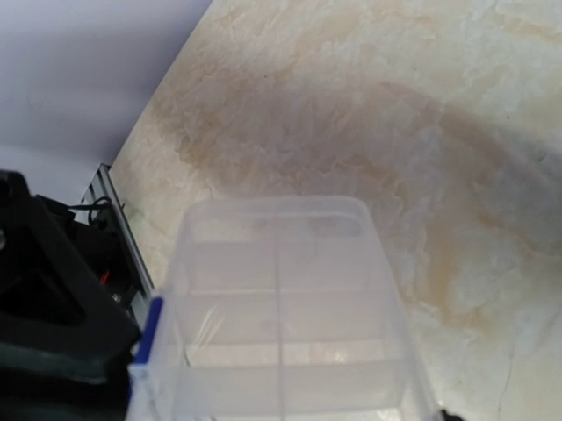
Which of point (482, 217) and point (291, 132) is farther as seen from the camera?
point (291, 132)

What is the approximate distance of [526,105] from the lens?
0.817 feet

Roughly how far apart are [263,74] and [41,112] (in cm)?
38.7

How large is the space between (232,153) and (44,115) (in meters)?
0.373

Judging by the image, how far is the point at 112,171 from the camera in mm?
687

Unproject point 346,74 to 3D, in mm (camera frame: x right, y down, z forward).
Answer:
(60, -117, 373)

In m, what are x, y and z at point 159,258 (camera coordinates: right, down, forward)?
(-0.131, 0.053, 0.490)

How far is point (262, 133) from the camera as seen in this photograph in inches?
16.91

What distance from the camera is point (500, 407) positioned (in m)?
0.206

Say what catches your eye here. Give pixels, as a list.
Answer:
- clear pill box (281, 324)

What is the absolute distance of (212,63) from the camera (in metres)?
0.560

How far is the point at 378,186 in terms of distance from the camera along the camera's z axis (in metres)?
0.311

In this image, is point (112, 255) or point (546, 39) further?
point (112, 255)

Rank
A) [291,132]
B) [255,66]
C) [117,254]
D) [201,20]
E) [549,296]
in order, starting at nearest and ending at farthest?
[549,296] < [291,132] < [255,66] < [117,254] < [201,20]

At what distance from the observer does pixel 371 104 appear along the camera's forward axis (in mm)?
342

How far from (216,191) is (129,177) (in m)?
0.232

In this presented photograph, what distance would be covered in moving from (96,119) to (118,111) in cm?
3.8

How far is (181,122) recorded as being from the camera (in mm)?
565
